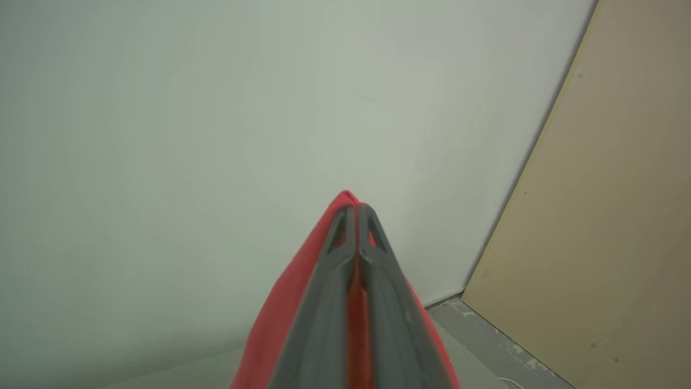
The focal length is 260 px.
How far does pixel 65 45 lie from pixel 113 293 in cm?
39.4

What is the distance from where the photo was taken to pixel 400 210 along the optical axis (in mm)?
861

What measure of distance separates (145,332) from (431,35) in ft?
2.940

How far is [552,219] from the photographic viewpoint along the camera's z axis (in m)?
1.082

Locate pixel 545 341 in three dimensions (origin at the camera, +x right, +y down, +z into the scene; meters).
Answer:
(1.027, 0.706, 1.319)

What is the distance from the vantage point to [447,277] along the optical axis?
128.5 centimetres

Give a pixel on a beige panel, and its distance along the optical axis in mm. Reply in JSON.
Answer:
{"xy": [620, 216], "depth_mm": 925}

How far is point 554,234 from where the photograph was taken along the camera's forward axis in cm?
109.1

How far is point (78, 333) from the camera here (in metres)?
0.435

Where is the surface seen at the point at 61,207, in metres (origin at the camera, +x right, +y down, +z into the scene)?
(-0.428, 0.003, 0.367)

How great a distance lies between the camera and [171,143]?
0.428 metres

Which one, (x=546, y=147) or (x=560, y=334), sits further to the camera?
(x=560, y=334)

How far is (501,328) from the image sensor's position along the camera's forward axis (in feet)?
4.698

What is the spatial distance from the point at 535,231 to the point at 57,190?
1481 mm

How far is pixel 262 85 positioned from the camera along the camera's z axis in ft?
1.557

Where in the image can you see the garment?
(280, 323)

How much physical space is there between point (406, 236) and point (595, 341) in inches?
44.32

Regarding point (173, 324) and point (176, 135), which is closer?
point (176, 135)

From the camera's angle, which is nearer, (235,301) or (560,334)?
(235,301)
